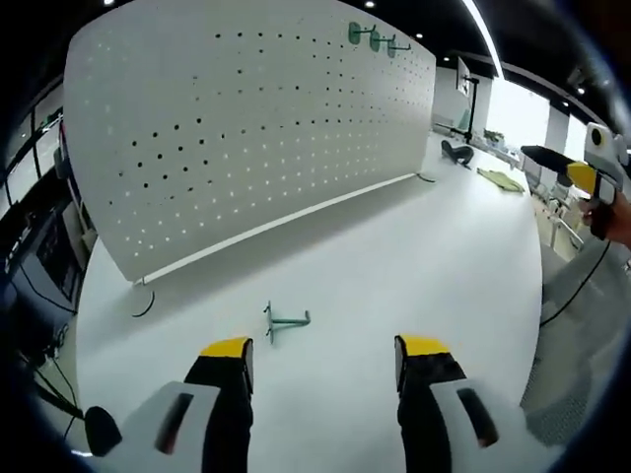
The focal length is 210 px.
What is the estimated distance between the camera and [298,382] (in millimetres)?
149

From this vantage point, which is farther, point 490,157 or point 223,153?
point 490,157

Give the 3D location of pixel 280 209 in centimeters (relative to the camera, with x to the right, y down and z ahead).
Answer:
(-6.1, -4.9, 31.6)

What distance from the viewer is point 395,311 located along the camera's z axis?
0.680ft

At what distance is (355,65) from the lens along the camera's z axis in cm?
24.0

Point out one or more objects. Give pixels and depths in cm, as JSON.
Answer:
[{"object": "pegboard", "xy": [246, 118], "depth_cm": 20.6}, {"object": "tabletop", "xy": [414, 256], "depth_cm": 27.5}, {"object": "hook", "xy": [286, 322], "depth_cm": 19.1}]

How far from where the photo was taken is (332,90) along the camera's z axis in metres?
0.249

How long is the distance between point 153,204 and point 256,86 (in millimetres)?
184

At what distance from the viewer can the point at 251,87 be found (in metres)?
0.185

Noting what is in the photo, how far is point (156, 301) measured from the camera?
19.8 cm

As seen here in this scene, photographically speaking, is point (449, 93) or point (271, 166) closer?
point (271, 166)

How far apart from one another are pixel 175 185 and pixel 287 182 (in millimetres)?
159

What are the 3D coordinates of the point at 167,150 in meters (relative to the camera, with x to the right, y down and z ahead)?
(-0.166, -0.099, 0.165)

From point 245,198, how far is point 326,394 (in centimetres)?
24.9

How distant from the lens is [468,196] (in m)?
0.463

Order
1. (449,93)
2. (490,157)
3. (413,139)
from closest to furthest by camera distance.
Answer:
(413,139) → (490,157) → (449,93)

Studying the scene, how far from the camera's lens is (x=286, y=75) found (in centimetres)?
19.9

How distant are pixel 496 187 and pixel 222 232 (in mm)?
890
